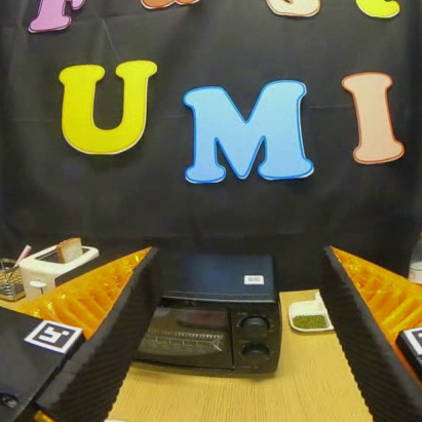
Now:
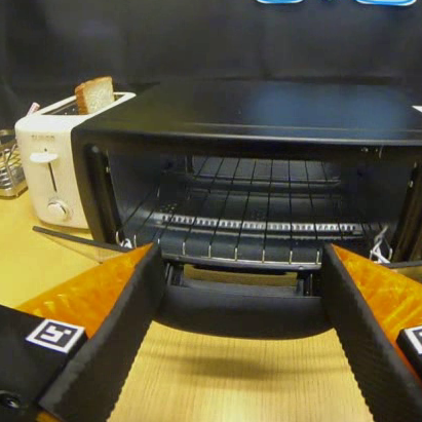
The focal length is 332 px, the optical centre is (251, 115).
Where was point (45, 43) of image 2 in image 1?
[34, 197]
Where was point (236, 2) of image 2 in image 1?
[173, 179]
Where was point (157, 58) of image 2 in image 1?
[116, 220]
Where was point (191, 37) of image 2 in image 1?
[140, 207]
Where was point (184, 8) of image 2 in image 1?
[134, 185]
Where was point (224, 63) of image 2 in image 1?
[164, 226]
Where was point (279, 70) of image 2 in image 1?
[205, 232]
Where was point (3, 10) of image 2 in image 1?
[0, 162]
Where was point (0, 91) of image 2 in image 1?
out of view
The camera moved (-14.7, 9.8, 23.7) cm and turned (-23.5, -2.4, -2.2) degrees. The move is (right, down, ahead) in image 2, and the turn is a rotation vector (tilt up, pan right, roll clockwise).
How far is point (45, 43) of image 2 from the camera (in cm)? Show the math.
Same point in image 1: (34, 197)
Lens distortion: too large to triangulate
Estimated depth ≈ 63.0 cm
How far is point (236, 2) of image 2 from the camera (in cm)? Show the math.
Same point in image 1: (173, 179)
Lens distortion: too large to triangulate
Estimated depth ≈ 62.4 cm
